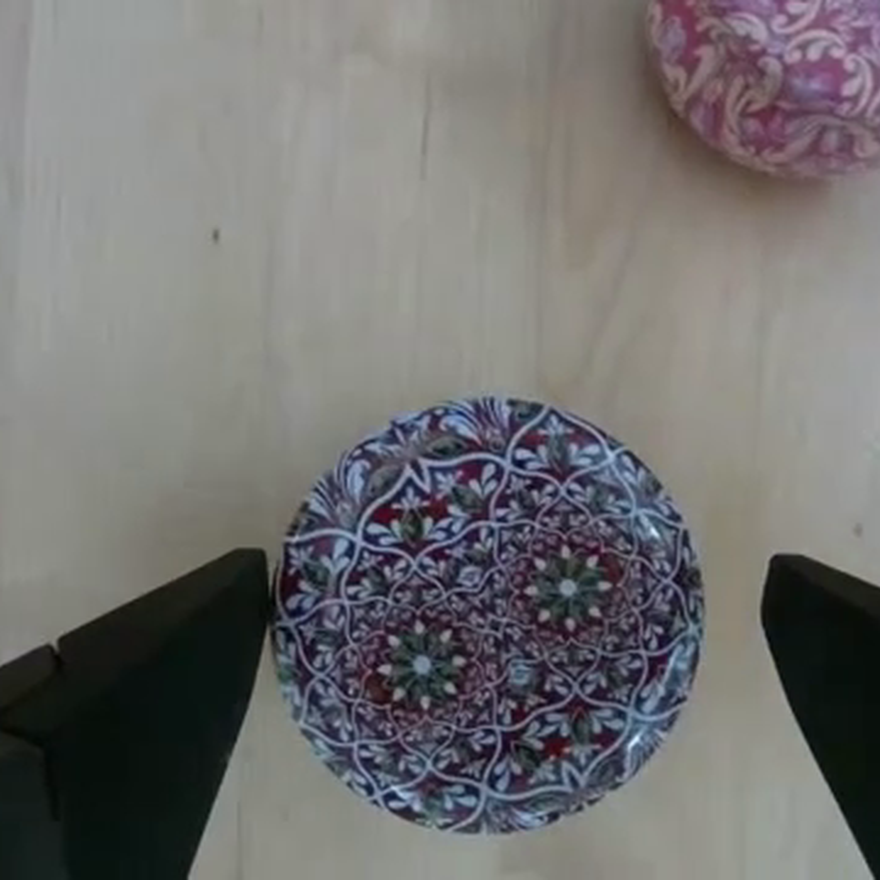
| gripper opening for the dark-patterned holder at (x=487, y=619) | 58 mm |
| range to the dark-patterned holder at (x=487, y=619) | 106 mm |
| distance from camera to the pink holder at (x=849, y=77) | 115 mm |
